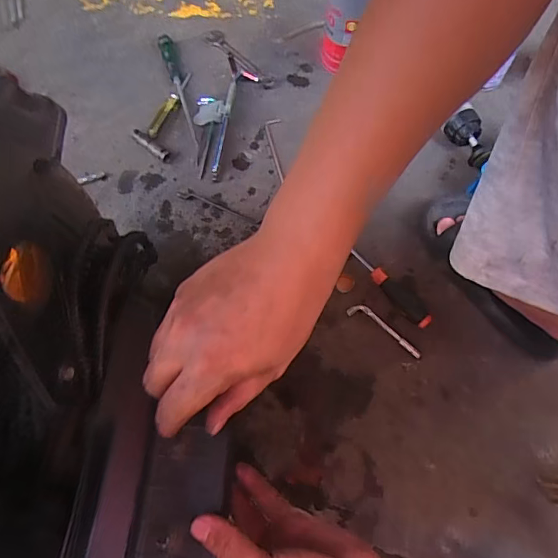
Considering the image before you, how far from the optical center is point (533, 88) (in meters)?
0.339

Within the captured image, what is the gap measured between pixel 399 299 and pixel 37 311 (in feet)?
1.594

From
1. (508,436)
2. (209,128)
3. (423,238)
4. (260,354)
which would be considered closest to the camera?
(260,354)

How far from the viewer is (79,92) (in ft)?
2.621

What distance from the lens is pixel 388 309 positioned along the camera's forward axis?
654 mm

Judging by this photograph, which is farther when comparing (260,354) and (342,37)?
(342,37)

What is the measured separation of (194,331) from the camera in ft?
0.824

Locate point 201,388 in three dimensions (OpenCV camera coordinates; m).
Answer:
(-0.043, 0.061, 0.251)

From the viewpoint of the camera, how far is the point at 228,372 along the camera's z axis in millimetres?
250

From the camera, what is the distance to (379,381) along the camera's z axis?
630 mm

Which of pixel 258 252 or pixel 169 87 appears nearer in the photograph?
pixel 258 252

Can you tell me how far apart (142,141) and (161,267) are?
0.222 m

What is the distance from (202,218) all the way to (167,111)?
20.1 centimetres

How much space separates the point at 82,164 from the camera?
74.7 centimetres

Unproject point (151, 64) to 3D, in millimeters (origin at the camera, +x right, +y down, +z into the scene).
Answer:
(-225, -377, 807)

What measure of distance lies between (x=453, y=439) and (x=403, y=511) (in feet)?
0.377

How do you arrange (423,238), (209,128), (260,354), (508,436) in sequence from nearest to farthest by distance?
(260,354), (508,436), (423,238), (209,128)

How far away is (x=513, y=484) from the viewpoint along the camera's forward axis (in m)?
0.575

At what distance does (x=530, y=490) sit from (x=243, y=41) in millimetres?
845

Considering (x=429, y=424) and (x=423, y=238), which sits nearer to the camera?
(x=429, y=424)

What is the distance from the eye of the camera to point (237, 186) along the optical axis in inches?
28.90

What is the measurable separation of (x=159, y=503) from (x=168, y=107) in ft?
2.097

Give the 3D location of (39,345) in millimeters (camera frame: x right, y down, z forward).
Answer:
(-166, 46, 315)
